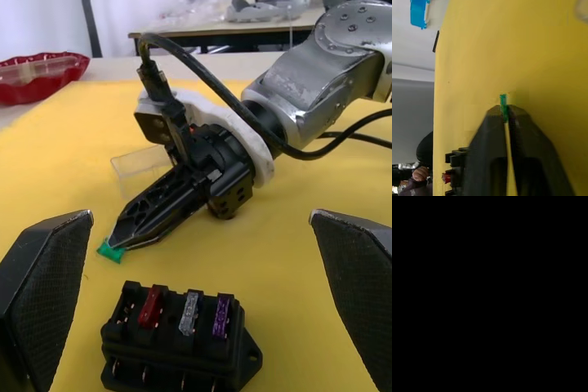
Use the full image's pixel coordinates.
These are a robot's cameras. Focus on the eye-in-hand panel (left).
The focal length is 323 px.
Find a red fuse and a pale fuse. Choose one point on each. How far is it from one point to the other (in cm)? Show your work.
Red fuse: pixel (149, 307), depth ≈ 15.1 cm
Pale fuse: pixel (190, 310), depth ≈ 14.7 cm
Difference in the image plane ≈ 1.9 cm
Depth difference = 15.1 - 14.7 = 0.4 cm
Total distance = sqrt(difference in the image plane^2 + depth difference^2) = sqrt(1.9^2 + 0.4^2) = 1.9 cm
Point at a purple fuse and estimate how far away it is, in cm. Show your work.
Position in the image: (220, 313)
Edge pixels: (219, 338), (225, 294)
Apparent span = sqrt((225 - 219)^2 + (338 - 294)^2) = 44 px
Physical span ≈ 2.1 cm
Depth = focal length * physical span / apparent span = 323 * 2.1 / 44 = 15.4 cm
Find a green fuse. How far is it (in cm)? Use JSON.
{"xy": [109, 250], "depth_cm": 22.2}
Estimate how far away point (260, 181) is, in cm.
22.6
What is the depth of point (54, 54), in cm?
70.3
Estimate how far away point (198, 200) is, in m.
0.221
